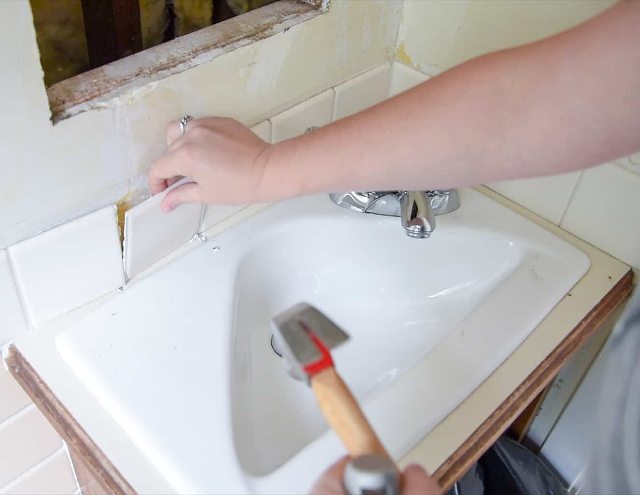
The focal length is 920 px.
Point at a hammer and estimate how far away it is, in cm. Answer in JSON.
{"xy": [334, 395], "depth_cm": 65.1}
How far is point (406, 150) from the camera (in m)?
0.756
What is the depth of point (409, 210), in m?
0.915
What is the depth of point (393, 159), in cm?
76.3
